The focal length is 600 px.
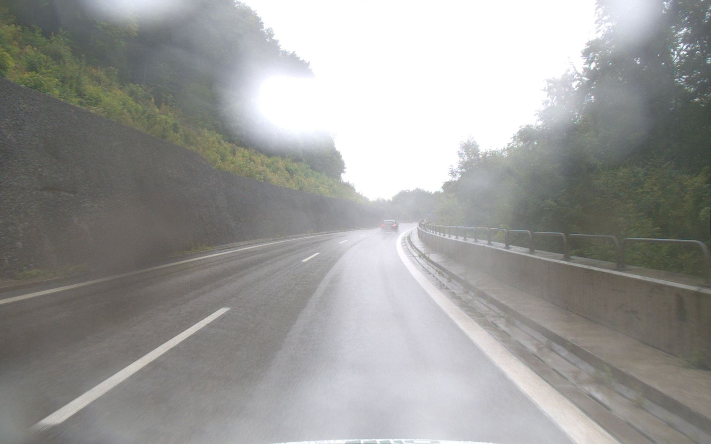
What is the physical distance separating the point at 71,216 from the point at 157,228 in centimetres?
653

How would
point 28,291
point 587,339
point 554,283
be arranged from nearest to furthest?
point 587,339
point 554,283
point 28,291

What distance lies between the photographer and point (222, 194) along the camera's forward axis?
116 feet

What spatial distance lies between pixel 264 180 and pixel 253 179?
8.76 m

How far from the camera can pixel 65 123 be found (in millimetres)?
18901

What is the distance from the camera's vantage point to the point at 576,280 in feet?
29.1

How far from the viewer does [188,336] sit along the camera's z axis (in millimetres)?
7780

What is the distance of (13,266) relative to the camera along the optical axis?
13.5 metres

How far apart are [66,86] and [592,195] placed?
26169 millimetres

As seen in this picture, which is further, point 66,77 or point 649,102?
point 649,102

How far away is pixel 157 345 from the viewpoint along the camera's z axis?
708 cm

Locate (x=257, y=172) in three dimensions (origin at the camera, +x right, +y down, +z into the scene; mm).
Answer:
(-10071, -4248, 57894)

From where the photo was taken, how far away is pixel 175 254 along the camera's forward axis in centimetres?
2259

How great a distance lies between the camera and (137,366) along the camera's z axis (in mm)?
6194

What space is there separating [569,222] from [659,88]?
16.7 metres

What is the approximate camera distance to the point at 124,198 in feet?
70.1

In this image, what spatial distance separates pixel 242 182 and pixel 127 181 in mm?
19951

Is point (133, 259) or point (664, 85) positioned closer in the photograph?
point (133, 259)

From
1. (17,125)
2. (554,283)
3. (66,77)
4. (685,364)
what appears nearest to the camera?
(685,364)

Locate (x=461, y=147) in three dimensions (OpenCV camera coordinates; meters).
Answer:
(8.99, -6.10, 53.54)

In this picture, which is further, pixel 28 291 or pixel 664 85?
pixel 664 85

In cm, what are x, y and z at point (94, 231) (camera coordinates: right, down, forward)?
(-813, 39, 1825)

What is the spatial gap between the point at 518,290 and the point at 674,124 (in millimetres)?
27615
